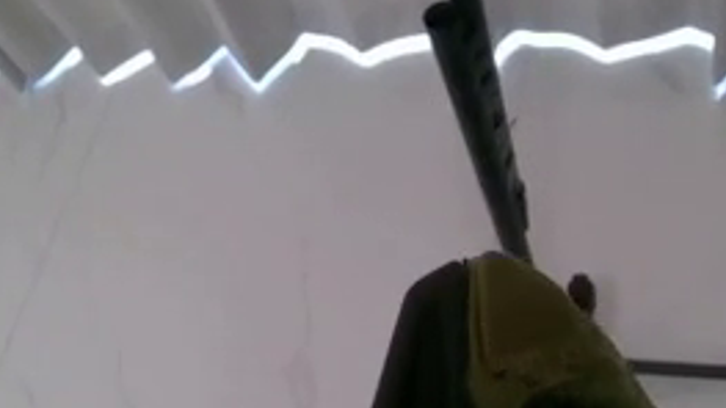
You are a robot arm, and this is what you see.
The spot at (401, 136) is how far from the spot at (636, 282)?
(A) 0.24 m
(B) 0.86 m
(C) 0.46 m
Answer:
(C)
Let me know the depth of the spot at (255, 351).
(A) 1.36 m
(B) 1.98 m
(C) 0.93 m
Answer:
(A)
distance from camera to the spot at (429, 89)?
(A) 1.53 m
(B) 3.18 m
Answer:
(A)
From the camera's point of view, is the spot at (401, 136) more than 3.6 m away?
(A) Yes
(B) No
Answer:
(B)
